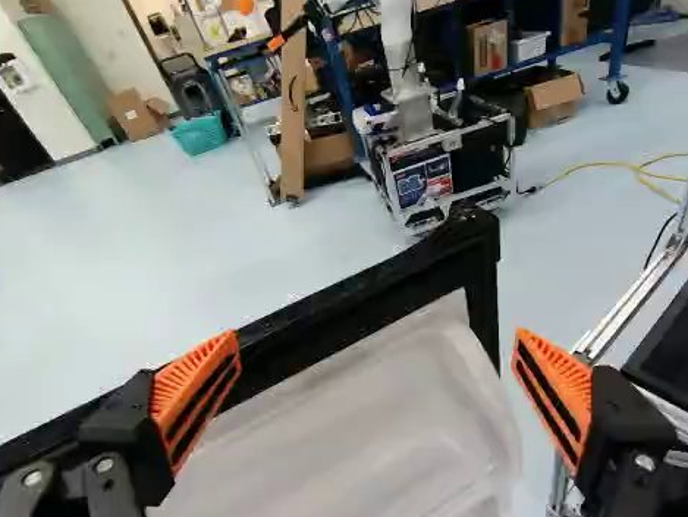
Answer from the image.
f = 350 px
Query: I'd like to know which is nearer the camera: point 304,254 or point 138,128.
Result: Point 304,254
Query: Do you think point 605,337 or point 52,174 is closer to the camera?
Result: Point 605,337
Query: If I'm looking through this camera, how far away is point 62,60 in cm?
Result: 522 cm
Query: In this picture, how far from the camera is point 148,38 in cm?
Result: 603 cm
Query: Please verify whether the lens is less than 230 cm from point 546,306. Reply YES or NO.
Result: YES
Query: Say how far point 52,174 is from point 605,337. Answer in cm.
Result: 704 cm
